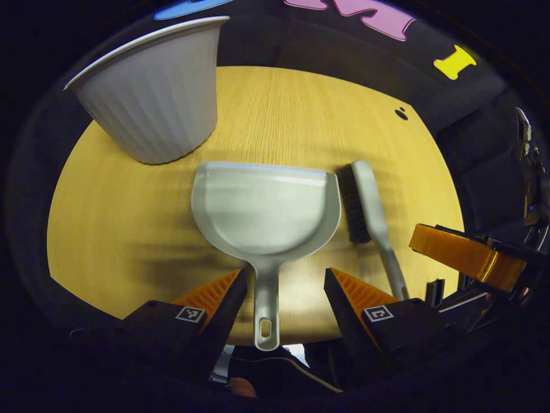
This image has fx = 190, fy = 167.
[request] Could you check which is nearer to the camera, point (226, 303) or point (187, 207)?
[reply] point (226, 303)
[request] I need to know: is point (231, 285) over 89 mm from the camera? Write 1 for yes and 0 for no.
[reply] 1
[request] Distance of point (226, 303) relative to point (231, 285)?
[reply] about 20 mm
